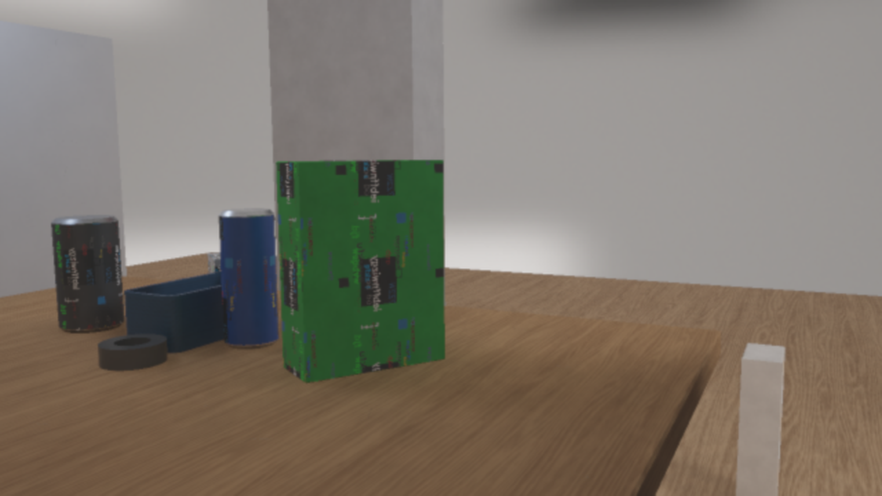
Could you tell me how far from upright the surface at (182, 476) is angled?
90°
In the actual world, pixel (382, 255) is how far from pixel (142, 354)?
232 mm
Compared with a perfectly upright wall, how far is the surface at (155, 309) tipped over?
0°
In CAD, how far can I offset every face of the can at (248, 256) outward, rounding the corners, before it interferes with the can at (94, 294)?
151 mm
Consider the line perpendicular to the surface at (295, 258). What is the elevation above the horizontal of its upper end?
0°
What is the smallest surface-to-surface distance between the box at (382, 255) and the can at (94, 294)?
264 mm
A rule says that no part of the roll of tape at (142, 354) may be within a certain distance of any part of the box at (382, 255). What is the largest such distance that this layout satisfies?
115 mm
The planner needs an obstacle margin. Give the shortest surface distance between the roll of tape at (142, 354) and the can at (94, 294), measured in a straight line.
114 mm
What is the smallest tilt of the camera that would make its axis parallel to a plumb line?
83°
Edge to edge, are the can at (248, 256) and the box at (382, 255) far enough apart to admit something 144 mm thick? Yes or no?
no
